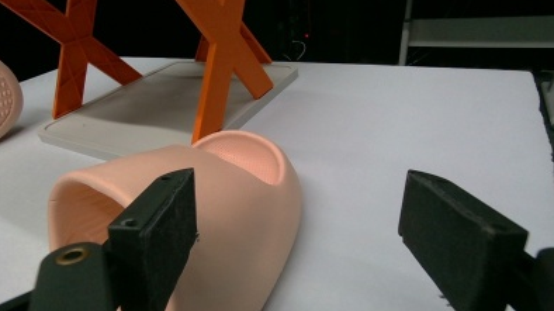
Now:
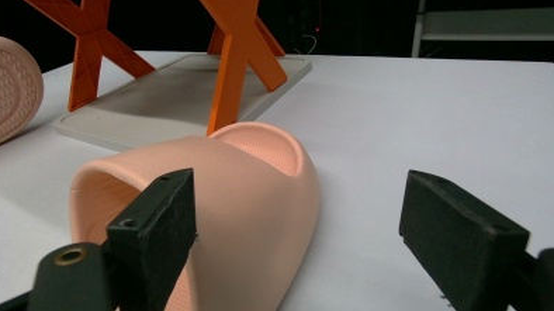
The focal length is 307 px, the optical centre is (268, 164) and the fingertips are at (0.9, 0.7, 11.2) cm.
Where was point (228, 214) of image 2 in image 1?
[215, 220]
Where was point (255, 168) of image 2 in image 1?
[238, 176]
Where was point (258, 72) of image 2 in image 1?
[243, 80]
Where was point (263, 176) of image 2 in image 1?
[244, 185]
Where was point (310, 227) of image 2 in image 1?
[292, 232]
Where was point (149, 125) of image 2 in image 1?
[135, 133]
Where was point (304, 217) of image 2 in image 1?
[286, 223]
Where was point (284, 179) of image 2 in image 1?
[266, 187]
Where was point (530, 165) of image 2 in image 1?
[509, 170]
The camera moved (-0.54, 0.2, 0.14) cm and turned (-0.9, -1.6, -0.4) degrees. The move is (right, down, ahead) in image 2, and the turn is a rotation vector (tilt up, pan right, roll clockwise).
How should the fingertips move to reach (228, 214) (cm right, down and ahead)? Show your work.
Same point in image 1: (215, 220)
Lens distortion: small
Without the rotation = (215, 220) rotated by (0.9, 1.6, 0.4) degrees = (224, 214)
Shift in x = 224 - 228 = -4 px, too small to triangulate
Estimated depth: about 12.6 cm
Right of the camera = (x - centre x) * depth / focal length = (228 - 268) * 12.6 / 307 = -1.6 cm
Down from the camera = (y - centre y) * depth / focal length = (214 - 164) * 12.6 / 307 = 2.1 cm
Offset = (right, down, depth) - fingertips = (-1.6, 2.1, 12.6) - (0.9, 0.7, 11.2) = (-2.5, 1.4, 1.4) cm
Between the fingers? maybe
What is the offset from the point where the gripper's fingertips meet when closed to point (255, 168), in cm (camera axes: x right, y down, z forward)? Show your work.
Same point in image 1: (238, 176)
Lens distortion: small
Without the rotation = (238, 176) rotated by (0.9, 1.6, 0.4) degrees = (247, 171)
Shift in x = 247 - 255 = -8 px, too small to triangulate
Estimated depth: about 15.8 cm
Right of the camera = (x - centre x) * depth / focal length = (255 - 268) * 15.8 / 307 = -0.7 cm
Down from the camera = (y - centre y) * depth / focal length = (168 - 164) * 15.8 / 307 = 0.2 cm
Offset = (right, down, depth) - fingertips = (-0.7, 0.2, 15.8) - (0.9, 0.7, 11.2) = (-1.6, -0.5, 4.6) cm
Between the fingers? no
